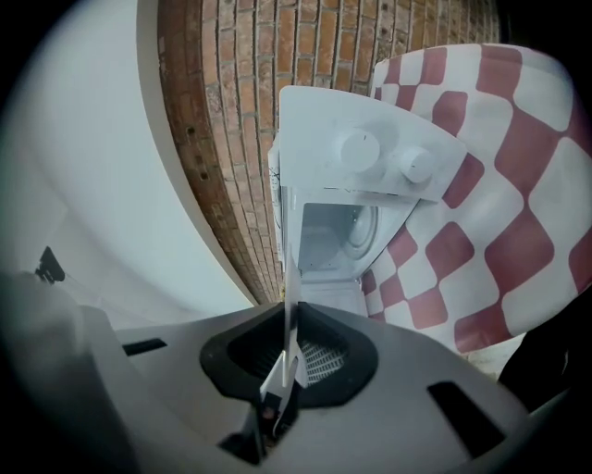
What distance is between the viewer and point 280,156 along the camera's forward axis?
0.415 ft

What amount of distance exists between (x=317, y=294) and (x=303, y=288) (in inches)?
1.84

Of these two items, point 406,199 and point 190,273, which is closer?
point 406,199

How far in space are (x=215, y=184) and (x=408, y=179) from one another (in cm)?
67.5

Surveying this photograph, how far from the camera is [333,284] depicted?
42.0cm

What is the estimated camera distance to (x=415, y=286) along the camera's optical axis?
214mm

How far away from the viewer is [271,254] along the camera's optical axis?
0.97m

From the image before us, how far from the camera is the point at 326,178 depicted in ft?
0.47

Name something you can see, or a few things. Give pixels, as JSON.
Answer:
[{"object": "plate", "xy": [290, 301]}]

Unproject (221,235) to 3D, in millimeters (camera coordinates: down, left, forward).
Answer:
(0, 469, 818)

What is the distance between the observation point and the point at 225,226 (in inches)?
29.82

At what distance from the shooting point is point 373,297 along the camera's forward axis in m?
0.36

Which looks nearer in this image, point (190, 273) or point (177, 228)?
point (177, 228)

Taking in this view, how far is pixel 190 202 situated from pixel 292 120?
0.62 metres

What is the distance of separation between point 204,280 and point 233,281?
0.27m

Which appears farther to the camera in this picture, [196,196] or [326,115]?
[196,196]

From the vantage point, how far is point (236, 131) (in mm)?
404

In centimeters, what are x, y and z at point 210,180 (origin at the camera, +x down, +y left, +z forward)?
(-24.3, 38.0, 54.1)
